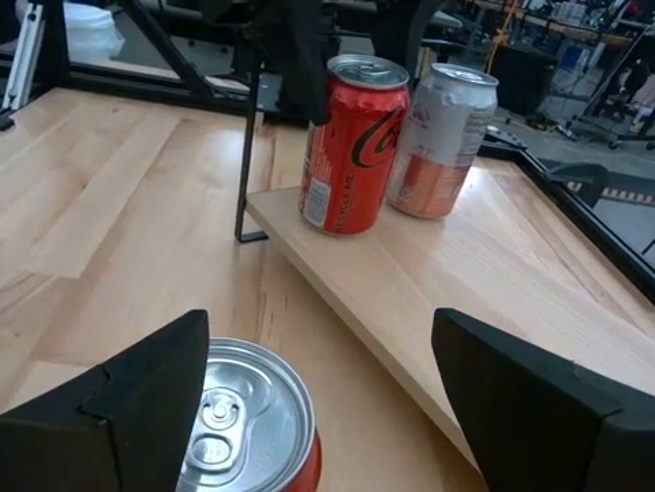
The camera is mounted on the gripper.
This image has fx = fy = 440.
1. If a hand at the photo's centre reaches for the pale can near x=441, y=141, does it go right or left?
right
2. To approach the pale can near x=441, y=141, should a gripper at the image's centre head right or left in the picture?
right
